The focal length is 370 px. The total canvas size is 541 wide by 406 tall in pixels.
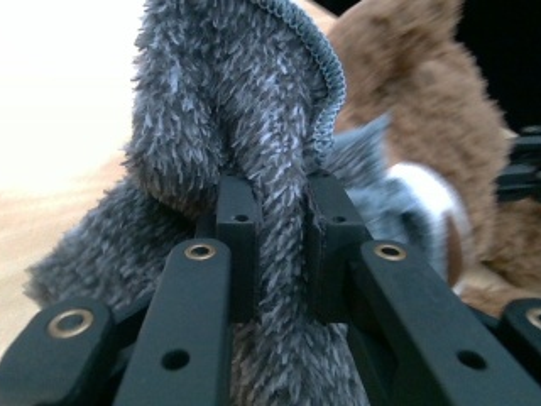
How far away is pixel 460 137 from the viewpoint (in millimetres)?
201

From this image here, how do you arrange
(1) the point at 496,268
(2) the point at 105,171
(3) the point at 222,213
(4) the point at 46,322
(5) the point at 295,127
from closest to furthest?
(4) the point at 46,322
(3) the point at 222,213
(5) the point at 295,127
(2) the point at 105,171
(1) the point at 496,268

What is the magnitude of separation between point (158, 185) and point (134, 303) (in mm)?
39

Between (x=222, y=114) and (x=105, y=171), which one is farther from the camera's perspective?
(x=105, y=171)

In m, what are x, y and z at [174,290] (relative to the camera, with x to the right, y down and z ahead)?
(-0.017, 0.015, 0.064)

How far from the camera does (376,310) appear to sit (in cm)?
6.9

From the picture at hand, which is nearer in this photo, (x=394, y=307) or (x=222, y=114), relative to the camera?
(x=394, y=307)

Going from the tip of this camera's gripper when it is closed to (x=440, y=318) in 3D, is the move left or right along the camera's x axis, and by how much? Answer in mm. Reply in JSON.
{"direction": "right", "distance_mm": 28}

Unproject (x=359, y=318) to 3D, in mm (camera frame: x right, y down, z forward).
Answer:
(19, 25, 79)

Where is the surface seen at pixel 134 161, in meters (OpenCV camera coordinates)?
(-0.039, -0.012, 0.103)

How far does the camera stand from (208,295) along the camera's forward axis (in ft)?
0.208

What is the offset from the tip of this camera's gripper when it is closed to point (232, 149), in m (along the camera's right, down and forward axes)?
(-0.011, -0.011, 0.001)

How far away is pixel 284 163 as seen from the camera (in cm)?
10.0

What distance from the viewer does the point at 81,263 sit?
4.37 inches

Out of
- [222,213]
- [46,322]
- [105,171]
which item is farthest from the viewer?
[105,171]

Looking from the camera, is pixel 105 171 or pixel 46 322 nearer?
pixel 46 322

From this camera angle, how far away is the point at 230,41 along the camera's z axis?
0.365 ft

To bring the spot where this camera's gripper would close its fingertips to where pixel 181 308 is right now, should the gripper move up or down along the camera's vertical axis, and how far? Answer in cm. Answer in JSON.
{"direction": "down", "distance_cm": 2.2}

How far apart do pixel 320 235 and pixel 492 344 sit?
0.128ft

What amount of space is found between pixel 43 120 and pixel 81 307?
0.801 feet

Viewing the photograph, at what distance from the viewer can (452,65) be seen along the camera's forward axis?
0.210 metres

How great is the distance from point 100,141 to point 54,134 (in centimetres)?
3.0

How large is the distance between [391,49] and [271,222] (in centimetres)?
15.2

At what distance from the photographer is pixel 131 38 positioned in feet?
1.205

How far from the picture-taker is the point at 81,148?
24.8 centimetres

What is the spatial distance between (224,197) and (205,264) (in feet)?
0.080

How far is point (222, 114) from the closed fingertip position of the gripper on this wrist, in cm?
2.7
